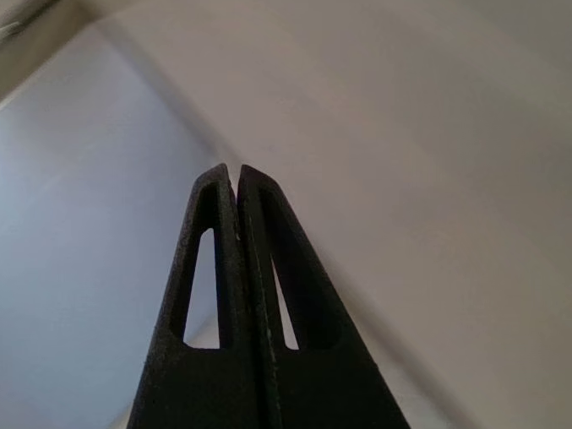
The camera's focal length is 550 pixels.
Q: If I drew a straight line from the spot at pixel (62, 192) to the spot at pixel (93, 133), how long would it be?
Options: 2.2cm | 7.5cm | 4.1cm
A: 7.5cm
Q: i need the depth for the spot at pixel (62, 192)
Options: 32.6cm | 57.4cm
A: 57.4cm
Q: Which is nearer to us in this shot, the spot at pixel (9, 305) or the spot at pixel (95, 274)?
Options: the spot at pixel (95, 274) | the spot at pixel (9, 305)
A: the spot at pixel (9, 305)
